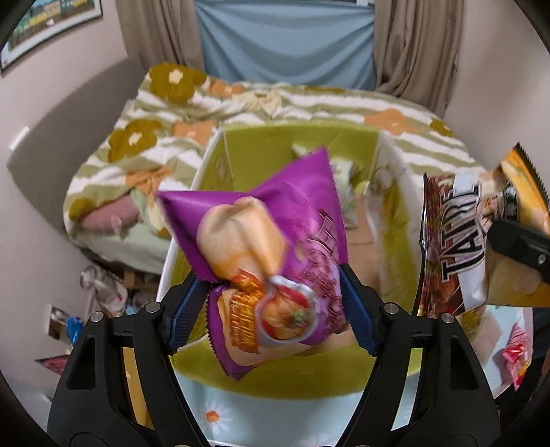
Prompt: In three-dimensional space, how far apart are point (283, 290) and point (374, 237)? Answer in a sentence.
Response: The distance separating point (283, 290) and point (374, 237) is roughly 26.4 centimetres.

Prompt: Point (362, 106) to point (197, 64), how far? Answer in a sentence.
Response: A string stretched from point (362, 106) to point (197, 64) would measure 100.5 centimetres.

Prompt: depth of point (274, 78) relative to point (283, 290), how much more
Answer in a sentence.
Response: Compared with point (283, 290), point (274, 78) is farther from the lens by 119.0 centimetres.

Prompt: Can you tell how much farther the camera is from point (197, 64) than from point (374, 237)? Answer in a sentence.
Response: Taking point (374, 237) as the reference, point (197, 64) is farther away by 73.2 centimetres.

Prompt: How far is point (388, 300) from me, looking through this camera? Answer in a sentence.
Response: Seen from the camera, point (388, 300) lies at a depth of 22.2 centimetres.

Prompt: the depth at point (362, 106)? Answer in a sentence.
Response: Measured from the camera, point (362, 106) is 86.1 centimetres away.

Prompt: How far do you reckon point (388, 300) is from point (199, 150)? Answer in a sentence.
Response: The estimated distance from point (199, 150) to point (388, 300) is 67.7 centimetres.

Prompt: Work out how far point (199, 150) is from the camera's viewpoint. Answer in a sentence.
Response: Seen from the camera, point (199, 150) lies at a depth of 66.9 centimetres.

